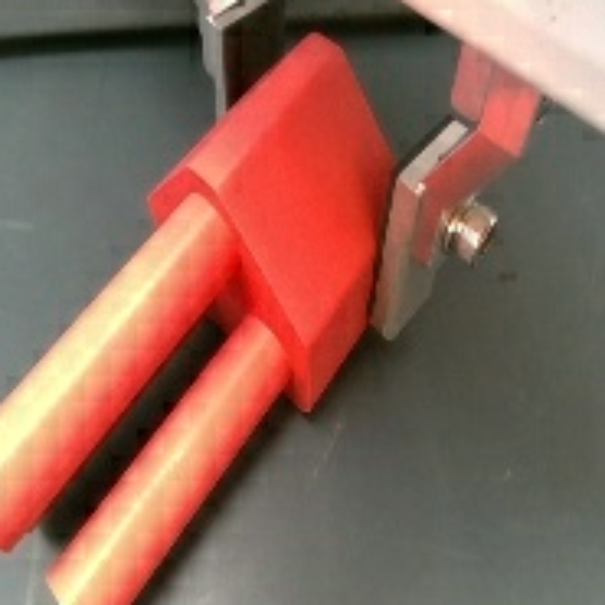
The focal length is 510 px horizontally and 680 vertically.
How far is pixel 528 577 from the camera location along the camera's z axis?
12.0cm

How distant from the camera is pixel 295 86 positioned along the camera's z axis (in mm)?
122

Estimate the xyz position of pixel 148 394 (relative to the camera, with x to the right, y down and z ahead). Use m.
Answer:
(-0.042, 0.019, 0.139)

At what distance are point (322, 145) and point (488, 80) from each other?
0.039 metres

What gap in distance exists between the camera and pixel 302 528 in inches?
4.87

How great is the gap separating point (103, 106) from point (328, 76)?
4.20 inches

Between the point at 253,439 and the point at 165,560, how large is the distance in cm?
3.1

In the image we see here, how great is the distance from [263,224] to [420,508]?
0.214 feet

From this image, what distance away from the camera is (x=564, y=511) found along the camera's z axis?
0.128 metres

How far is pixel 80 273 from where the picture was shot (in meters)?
0.157

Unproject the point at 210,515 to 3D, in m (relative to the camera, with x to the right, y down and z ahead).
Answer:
(-0.023, 0.039, 0.125)

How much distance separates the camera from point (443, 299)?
15.6 cm

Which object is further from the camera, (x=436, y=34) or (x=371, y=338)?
(x=436, y=34)

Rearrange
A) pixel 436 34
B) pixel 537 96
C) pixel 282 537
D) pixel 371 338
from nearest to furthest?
pixel 537 96, pixel 282 537, pixel 371 338, pixel 436 34

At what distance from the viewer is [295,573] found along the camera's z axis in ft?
0.390

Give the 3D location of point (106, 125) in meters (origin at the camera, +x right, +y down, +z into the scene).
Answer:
(-0.073, -0.049, 0.188)

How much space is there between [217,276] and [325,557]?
2.21 inches

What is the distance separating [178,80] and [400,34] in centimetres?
9.3

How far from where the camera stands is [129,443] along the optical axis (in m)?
0.132

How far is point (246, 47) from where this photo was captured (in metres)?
0.147

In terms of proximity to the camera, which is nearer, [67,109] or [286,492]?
[286,492]

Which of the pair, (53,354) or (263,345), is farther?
(263,345)

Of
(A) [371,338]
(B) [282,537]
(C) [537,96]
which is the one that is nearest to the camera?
(C) [537,96]
